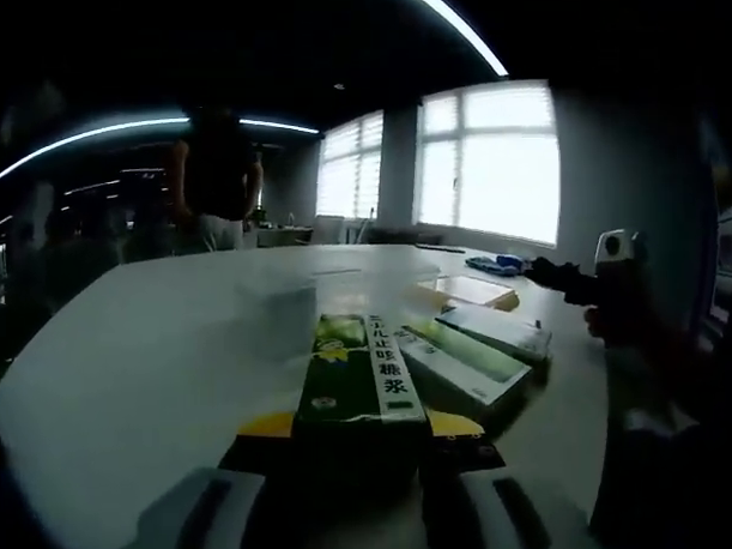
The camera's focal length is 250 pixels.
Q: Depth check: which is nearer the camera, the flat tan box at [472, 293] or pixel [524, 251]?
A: the flat tan box at [472, 293]
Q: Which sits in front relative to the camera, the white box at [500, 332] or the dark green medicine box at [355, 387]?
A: the dark green medicine box
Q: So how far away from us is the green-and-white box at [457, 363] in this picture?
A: roughly 6.9 in
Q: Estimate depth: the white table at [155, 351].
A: roughly 7.4 in
